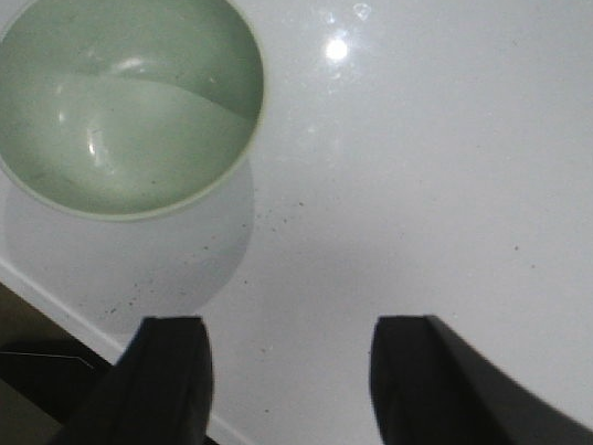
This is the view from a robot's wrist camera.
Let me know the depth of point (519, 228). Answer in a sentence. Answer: The depth is 12.4 inches.
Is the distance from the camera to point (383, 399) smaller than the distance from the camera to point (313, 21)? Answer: yes
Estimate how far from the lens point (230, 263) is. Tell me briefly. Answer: 11.8 inches or so.
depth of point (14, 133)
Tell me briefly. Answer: 10.0 inches, roughly.
